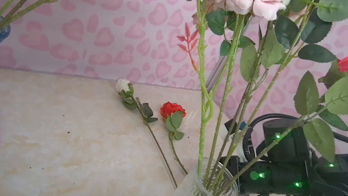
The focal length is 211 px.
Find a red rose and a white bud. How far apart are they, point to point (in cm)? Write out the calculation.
Red rose: pixel (171, 109), depth ~ 66.7 cm
White bud: pixel (123, 85), depth ~ 65.6 cm
Offset across the image ~ 16.7 cm
Depth offset = 66.7 - 65.6 = 1.1 cm
Straight-line distance = sqrt(offset across the image**2 + depth offset**2) = sqrt(16.7**2 + 1.1**2) = 16.7 cm
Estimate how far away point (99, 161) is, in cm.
45.2
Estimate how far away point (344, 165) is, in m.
0.331
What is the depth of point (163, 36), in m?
0.771
